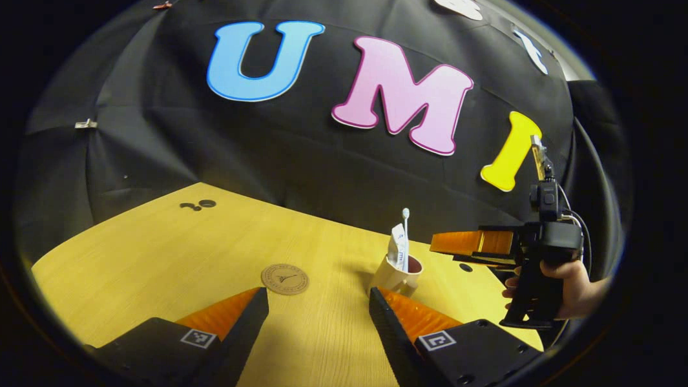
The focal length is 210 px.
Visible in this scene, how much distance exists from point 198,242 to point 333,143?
425 mm

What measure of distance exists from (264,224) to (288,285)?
0.744 feet

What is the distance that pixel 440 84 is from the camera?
1.493ft

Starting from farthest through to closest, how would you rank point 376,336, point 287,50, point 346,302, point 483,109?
point 483,109, point 287,50, point 346,302, point 376,336

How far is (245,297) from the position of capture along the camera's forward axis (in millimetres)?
113

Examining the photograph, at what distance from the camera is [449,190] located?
0.58m

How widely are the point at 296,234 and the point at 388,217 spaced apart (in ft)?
0.96

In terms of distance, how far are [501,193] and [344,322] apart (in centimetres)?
66.4

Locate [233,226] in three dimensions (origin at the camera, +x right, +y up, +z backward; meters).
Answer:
(-0.255, -0.086, -0.426)

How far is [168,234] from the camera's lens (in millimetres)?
299

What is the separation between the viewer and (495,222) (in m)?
0.61

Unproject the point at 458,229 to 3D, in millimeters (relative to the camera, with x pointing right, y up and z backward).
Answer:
(400, -136, -632)

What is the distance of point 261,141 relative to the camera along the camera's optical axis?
0.54 m

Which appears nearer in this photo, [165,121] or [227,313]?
[227,313]

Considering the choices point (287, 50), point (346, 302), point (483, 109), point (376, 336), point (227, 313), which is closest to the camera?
point (227, 313)

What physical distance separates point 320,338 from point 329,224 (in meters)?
0.41

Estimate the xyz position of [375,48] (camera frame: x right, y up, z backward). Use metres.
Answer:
(0.096, 0.441, -0.420)

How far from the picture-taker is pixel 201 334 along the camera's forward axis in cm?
5.7

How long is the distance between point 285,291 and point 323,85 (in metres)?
0.53

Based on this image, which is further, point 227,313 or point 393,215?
point 393,215

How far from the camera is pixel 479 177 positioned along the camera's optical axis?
1.814 feet

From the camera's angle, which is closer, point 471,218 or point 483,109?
point 483,109

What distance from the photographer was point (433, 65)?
43.4 centimetres
